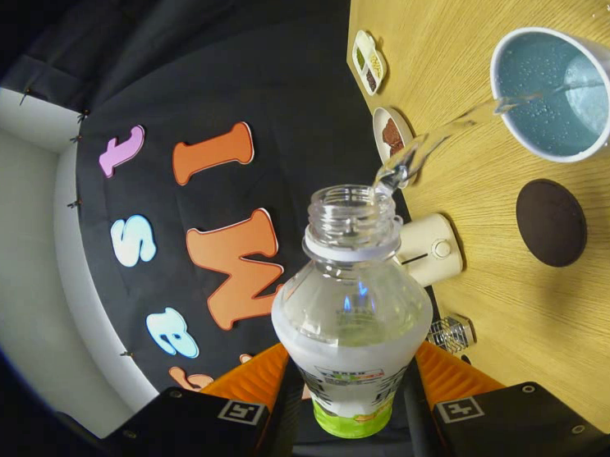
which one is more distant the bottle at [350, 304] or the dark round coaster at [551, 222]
dark round coaster
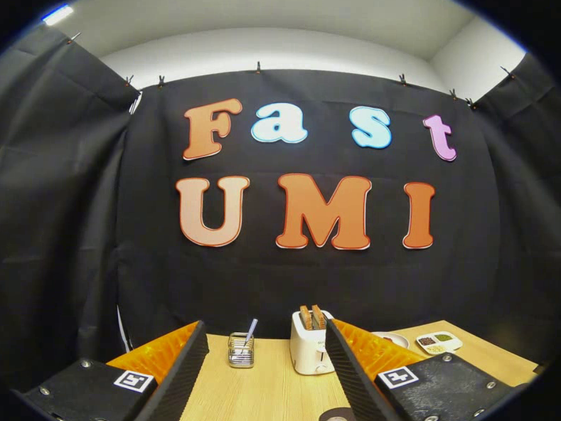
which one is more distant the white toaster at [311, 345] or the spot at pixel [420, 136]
spot at pixel [420, 136]
